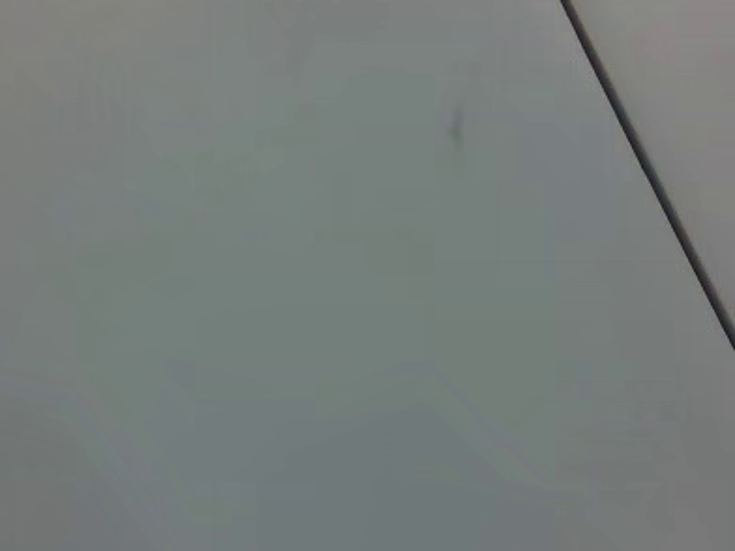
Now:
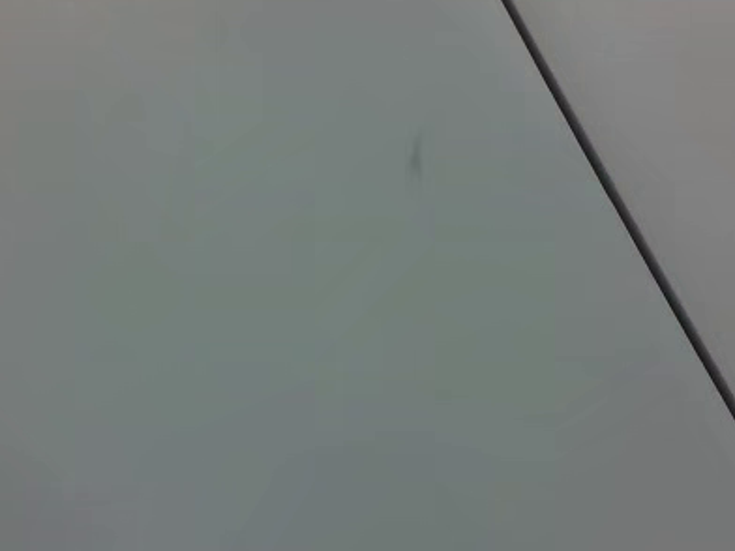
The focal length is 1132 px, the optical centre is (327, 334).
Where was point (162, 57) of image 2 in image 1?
[210, 10]
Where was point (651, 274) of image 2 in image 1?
[682, 250]
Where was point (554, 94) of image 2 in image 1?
[595, 70]
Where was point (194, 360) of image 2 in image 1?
[230, 307]
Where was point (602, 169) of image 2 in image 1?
[639, 145]
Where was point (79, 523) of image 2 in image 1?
[111, 457]
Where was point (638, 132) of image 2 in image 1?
[676, 111]
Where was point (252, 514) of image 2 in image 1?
[280, 458]
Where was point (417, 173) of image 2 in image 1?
[457, 138]
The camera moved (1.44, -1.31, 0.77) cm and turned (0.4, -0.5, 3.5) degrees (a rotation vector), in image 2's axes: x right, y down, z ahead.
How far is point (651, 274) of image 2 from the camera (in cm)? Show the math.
In image 1: (682, 250)
Lens distortion: small
With the camera's turn undone = (682, 250) rotated by (-0.4, 0.5, -3.5) degrees = (687, 236)
Shift in y = 236 - 274 = -38 px
Pixels from centre = 236 - 334 = -98 px
Depth = (focal length · move down - pixels from centre · move ahead) / shift = (1132 · (-1.31) - (-98) · 0.77) / (-38) = (-1482.92 - (-75.46)) / (-38) = -1407.46 / (-38) = 37.0 cm
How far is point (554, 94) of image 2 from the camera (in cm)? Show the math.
In image 1: (595, 70)
Lens distortion: small
With the camera's turn undone = (595, 70) rotated by (-0.4, 0.5, -3.5) degrees = (589, 62)
Shift in x = 589 - 554 = 35 px
Pixels from centre = 589 - 327 = 262 px
Depth = (focal length · move right - pixels from centre · move ahead) / shift = (1132 · 1.44 - 262 · 0.77) / 35 = (1630.08 - 201.74) / 35 = 1428.34 / 35 = 40.8 cm
